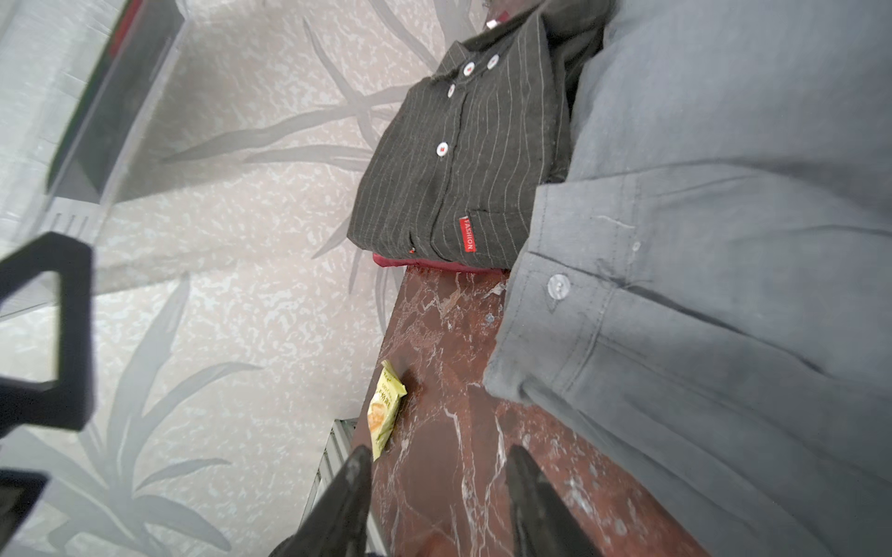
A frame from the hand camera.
Seen from the camera, the offset of the button near (559, 283) from the snack packet near (391, 389) is 4.1 inches to the right, 4.1 inches up and 6.8 inches back.
Horizontal direction the dark grey pinstriped shirt near (475, 142) must be moved in the image to align with the gripper: left.
depth from camera, the dark grey pinstriped shirt near (475, 142) vs the button near (559, 283): farther
